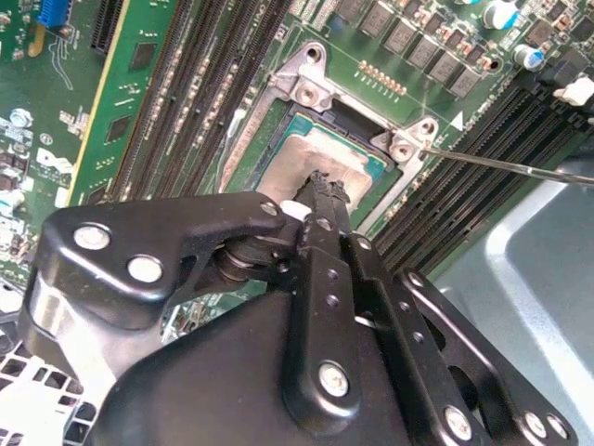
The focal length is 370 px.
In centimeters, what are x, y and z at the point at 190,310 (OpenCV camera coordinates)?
(-6.1, 5.2, 21.3)

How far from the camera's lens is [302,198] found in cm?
15.4

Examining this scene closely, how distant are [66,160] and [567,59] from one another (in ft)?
0.675

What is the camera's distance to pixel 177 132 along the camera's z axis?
153mm

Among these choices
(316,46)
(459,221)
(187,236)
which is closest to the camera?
(187,236)

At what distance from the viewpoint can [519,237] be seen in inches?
6.79

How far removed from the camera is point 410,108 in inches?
5.85

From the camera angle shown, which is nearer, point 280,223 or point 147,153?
point 280,223

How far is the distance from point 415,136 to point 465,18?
0.148 feet

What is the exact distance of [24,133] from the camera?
15.7 centimetres

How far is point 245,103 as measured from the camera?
5.80 inches

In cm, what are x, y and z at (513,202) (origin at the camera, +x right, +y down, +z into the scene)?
(10.4, -0.9, 17.5)

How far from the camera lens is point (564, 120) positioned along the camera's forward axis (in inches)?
5.80

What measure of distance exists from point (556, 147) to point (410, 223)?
6.9cm

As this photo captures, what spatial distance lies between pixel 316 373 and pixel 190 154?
12.3cm

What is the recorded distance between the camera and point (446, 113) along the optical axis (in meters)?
0.150

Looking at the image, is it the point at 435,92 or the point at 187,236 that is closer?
the point at 187,236

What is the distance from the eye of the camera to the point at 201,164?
0.533ft

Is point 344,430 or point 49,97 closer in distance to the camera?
point 344,430

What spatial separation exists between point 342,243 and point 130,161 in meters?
0.099

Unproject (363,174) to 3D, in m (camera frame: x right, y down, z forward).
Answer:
(0.029, -0.020, 0.157)

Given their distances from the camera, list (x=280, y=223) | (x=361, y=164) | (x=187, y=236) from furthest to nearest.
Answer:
(x=361, y=164) > (x=280, y=223) > (x=187, y=236)

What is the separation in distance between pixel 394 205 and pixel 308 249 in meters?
0.090
